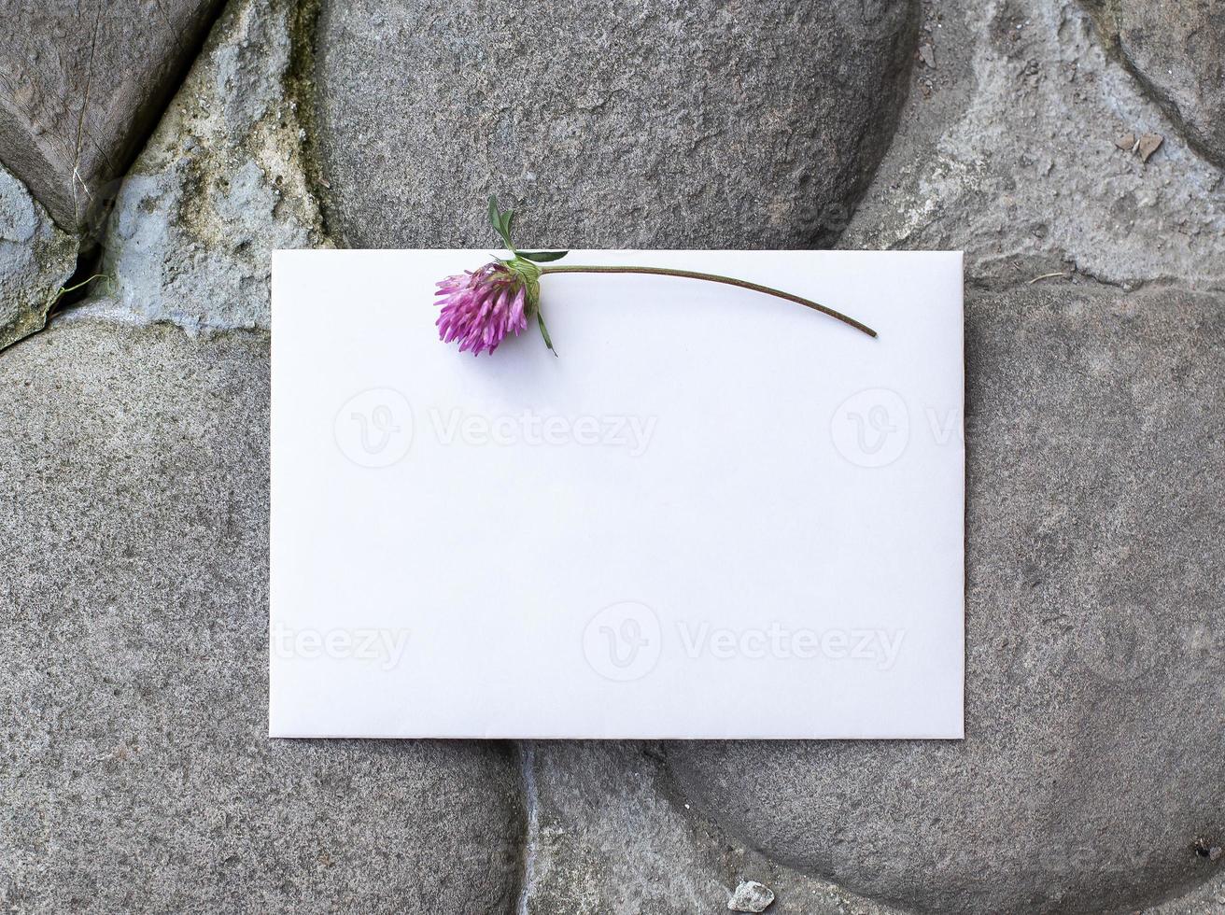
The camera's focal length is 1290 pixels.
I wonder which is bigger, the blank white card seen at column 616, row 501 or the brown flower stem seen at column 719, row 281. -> The blank white card.
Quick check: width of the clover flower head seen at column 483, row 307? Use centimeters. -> 2.3 cm.
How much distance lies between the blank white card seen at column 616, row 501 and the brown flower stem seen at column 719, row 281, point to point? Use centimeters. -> 5.7 cm.
